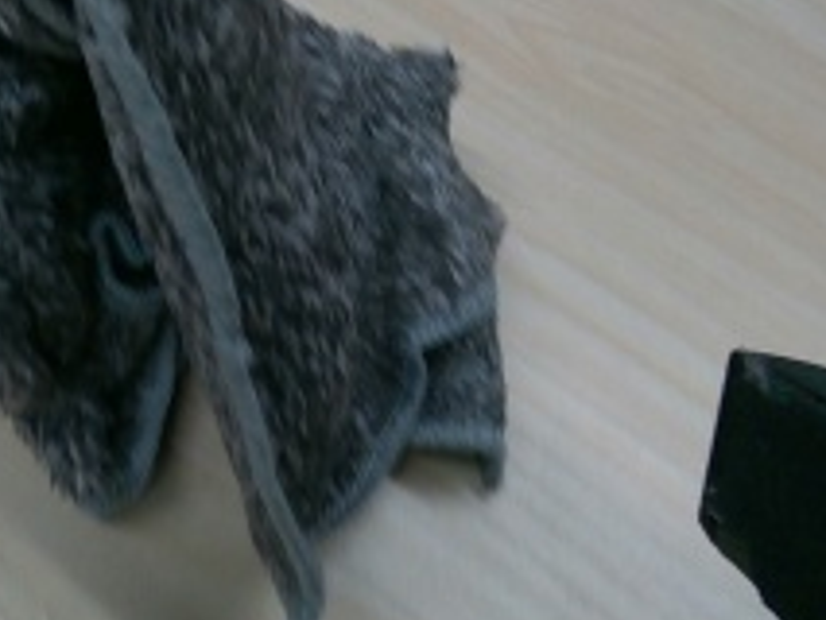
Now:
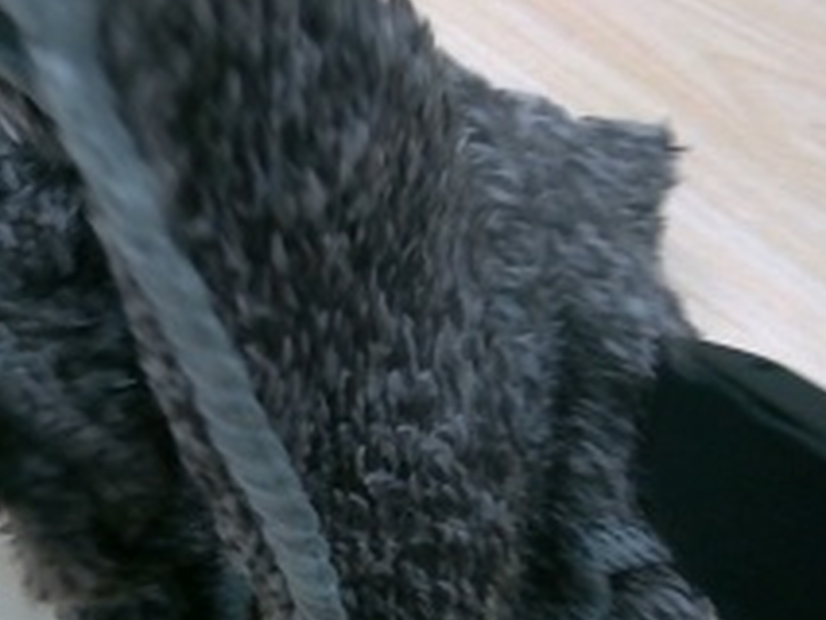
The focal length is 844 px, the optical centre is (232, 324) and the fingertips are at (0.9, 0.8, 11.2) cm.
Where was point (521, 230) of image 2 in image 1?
[344, 116]
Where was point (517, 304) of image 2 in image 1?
[345, 164]
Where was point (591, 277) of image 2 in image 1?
[398, 152]
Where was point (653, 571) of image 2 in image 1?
[459, 356]
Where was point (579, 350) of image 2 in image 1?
[395, 205]
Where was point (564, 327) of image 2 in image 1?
[383, 189]
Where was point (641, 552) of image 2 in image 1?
[445, 333]
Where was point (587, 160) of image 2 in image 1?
[392, 73]
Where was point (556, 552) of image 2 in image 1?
[391, 350]
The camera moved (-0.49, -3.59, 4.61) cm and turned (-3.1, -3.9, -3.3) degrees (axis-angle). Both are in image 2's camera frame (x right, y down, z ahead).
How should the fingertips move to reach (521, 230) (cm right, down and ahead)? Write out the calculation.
In image 1: (344, 116)
Lens distortion: small
With the camera's turn undone = (344, 116) rotated by (3.1, 3.9, 3.3) degrees = (419, 73)
Parallax in y = 73 - 230 = -157 px
Pixels from centre = 73 - 324 = -251 px
Depth = (focal length · move down - pixels from centre · move ahead) / parallax = (844 · (-3.59) - (-251) · 4.61) / (-157) = (-3029.96 - (-1157.11)) / (-157) = -1872.85 / (-157) = 11.9 cm
Right of the camera = (x - centre x) · depth / focal length = (521 - 232) · 11.9 / 844 = 4.1 cm
Down from the camera = (y - centre y) · depth / focal length = (230 - 324) · 11.9 / 844 = -1.3 cm
Offset = (right, down, depth) - fingertips = (4.1, -1.3, 11.9) - (0.9, 0.8, 11.2) = (3.2, -2.1, 0.7) cm
Between the fingers? no
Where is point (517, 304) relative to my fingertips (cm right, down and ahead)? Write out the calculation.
In image 1: (345, 164)
Lens distortion: small
With the camera's turn undone = (345, 164) rotated by (3.1, 3.9, 3.3) degrees = (416, 123)
Parallax in y = 123 - 304 = -181 px
Pixels from centre = 123 - 324 = -201 px
Depth = (focal length · move down - pixels from centre · move ahead) / parallax = (844 · (-3.59) - (-201) · 4.61) / (-181) = (-3029.96 - (-926.61)) / (-181) = -2103.35 / (-181) = 11.6 cm
Right of the camera = (x - centre x) · depth / focal length = (517 - 232) · 11.6 / 844 = 3.9 cm
Down from the camera = (y - centre y) · depth / focal length = (304 - 324) · 11.6 / 844 = -0.3 cm
Offset = (right, down, depth) - fingertips = (3.9, -0.3, 11.6) - (0.9, 0.8, 11.2) = (3.0, -1.1, 0.4) cm
Between the fingers? maybe
